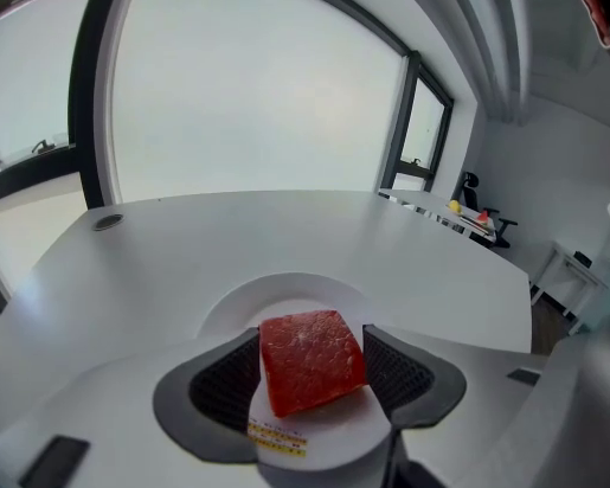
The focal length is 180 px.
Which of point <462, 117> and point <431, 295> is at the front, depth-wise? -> Point <431, 295>.
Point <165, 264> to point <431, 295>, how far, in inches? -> Approximately 14.1in.
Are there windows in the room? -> Yes, there are windows with dark frames in the room.
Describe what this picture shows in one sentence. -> A gripper with dark fingers is around a red block-like object above a white table, with frosted windows behind it.
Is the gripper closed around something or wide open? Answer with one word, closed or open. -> Closed
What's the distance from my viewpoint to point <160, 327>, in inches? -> Approximately 5.2in.
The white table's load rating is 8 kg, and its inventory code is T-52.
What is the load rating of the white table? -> The white table's load rating is 8 kg.
